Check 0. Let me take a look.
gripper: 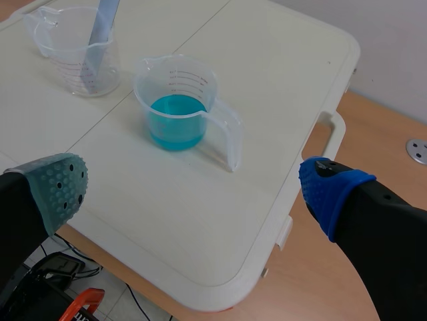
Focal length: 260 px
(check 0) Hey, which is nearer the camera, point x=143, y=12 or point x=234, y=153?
point x=234, y=153
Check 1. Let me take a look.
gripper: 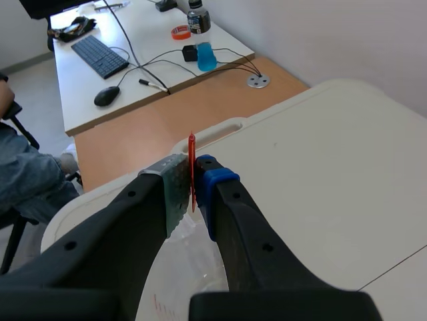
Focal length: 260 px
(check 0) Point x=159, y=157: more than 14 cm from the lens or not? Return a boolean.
true
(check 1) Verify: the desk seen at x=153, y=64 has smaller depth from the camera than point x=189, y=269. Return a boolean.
false
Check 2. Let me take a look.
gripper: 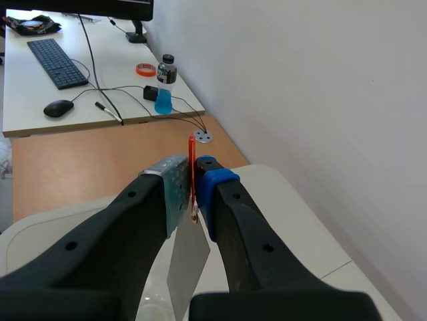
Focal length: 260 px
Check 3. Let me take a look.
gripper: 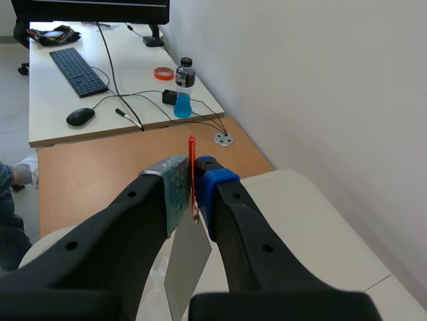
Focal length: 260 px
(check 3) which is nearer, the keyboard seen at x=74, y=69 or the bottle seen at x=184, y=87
bottle
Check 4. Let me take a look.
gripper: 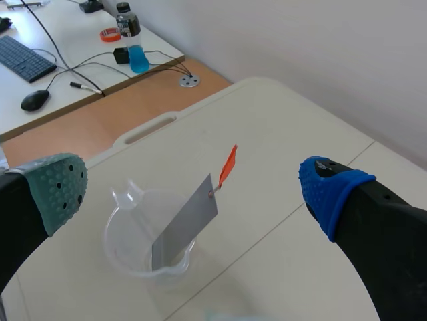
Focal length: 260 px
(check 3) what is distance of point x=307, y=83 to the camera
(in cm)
70.1
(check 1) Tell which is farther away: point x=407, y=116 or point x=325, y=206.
point x=407, y=116
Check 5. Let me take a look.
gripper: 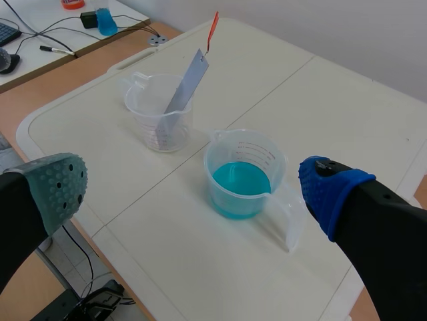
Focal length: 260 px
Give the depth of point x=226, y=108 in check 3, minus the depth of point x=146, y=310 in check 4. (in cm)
81.4
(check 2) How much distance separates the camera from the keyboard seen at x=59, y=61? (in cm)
108.1
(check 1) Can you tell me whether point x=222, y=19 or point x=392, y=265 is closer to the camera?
point x=392, y=265
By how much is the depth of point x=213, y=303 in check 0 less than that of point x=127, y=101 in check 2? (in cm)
76.0
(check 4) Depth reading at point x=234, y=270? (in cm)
31.5
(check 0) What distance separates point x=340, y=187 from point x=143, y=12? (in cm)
51.8
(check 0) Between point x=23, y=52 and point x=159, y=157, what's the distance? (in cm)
28.7
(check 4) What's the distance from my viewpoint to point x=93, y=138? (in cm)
76.3
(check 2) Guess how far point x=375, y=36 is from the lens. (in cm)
51.5
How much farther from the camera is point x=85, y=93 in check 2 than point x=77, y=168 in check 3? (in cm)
22.4
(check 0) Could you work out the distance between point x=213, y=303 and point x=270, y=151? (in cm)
20.3
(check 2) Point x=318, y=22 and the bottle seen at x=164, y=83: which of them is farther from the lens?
bottle seen at x=164, y=83
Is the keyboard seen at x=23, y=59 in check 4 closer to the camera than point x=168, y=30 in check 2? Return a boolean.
true
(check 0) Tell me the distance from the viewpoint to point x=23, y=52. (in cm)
40.1
